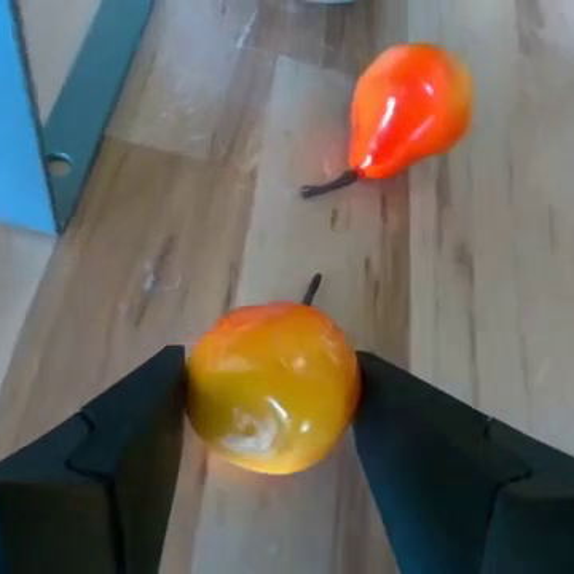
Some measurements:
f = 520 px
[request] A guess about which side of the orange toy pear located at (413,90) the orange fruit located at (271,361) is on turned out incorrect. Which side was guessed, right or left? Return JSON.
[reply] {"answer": "right"}
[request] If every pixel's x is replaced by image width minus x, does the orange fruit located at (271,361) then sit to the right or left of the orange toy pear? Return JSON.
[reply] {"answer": "right"}
